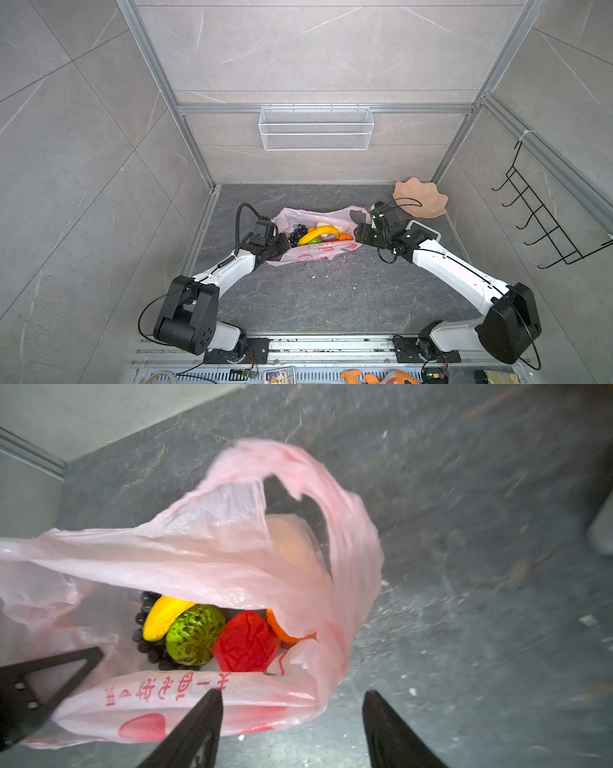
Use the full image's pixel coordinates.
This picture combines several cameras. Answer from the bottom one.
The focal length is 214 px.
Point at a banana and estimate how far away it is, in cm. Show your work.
Position in the image: (167, 616)
Edge pixels: (154, 605), (172, 623)
Span in pixels = sqrt((172 - 154)**2 + (623 - 605)**2) = 25 px
True span ~ 3.0 cm
Distance from the camera = focal length * true span / span in pixels = 214 * 3.0 / 25 = 25.7 cm
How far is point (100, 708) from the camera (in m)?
0.198
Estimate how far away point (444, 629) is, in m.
0.214
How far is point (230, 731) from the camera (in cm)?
14.0
